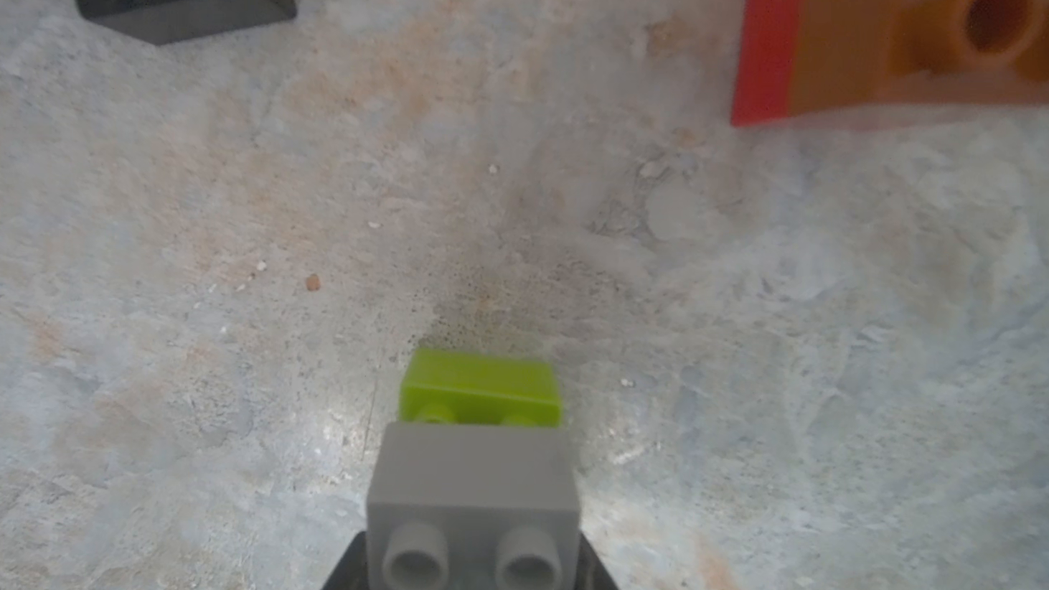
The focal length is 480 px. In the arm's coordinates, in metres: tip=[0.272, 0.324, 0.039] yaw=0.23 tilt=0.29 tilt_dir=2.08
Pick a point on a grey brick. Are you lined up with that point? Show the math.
Grey brick: pixel (473, 490)
Where the gripper would land: (469, 548)
Offset right in the picture ≈ 0.002 m
Offset up in the picture ≈ 0.022 m
Picture right, in the arm's axes = (cos(yaw), sin(yaw)) = (cos(0.23), sin(0.23)) = (0.974, 0.228)
Picture up, in the arm's axes = (-sin(yaw), cos(yaw)) = (-0.228, 0.974)
Move = offset right × picture right + offset up × picture up = 0.002 × (0.974, 0.228) + 0.022 × (-0.228, 0.974) = (-0.003, 0.022) m
Target = tip + move = (0.272, 0.324) + (-0.003, 0.022) = (0.269, 0.346) m
Length of the move = √((-0.003)² + 0.022²) = 0.022 m
Lined up (within 0.02 m)? 0.022 ≥ 0.02, so no
